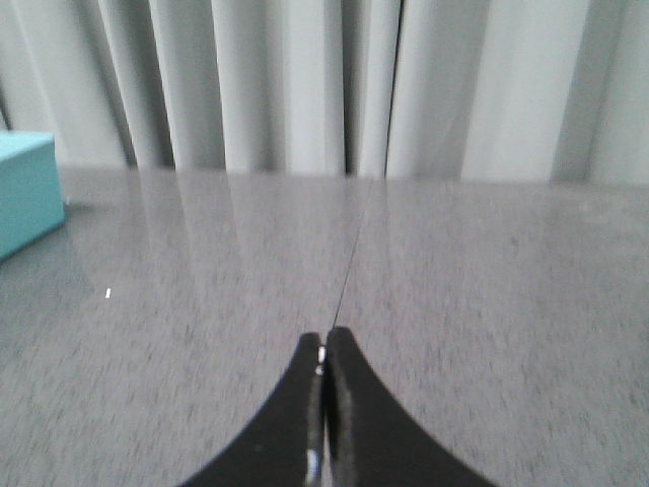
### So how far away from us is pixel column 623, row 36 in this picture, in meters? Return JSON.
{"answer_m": 0.620}

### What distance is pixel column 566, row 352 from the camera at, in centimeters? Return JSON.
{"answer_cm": 37.1}

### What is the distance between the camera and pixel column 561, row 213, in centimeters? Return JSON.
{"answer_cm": 59.5}

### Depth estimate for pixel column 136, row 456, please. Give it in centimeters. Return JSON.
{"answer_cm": 29.8}

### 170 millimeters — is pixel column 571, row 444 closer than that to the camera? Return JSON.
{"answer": false}

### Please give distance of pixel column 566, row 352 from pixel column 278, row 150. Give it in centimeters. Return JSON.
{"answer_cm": 51.2}

